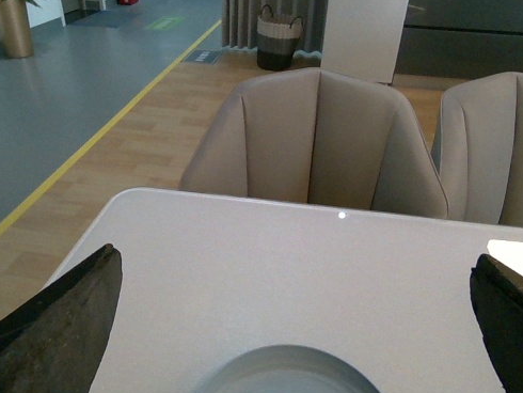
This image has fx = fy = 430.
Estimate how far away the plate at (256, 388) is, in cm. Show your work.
Physical size ≈ 17.2 cm
Edge pixels: (205, 384), (371, 384)
Size in the image = 371 - 205 = 166 px
Depth = focal length * physical size / size in the image = 430 * 17.2 / 166 = 44.6 cm
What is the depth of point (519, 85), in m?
0.872
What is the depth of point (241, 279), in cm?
59.0
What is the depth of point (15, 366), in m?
0.063
